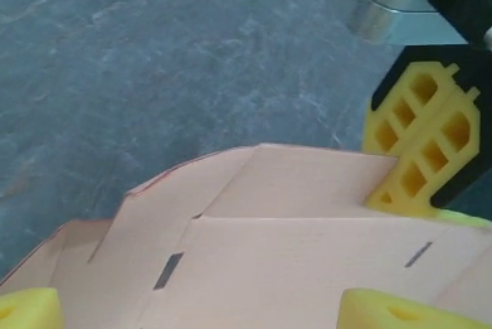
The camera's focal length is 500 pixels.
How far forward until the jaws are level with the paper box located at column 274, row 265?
Approximately 8.8 cm.
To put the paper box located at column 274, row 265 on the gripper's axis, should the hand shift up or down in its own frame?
Down.
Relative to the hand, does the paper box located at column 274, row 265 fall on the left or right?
Right.
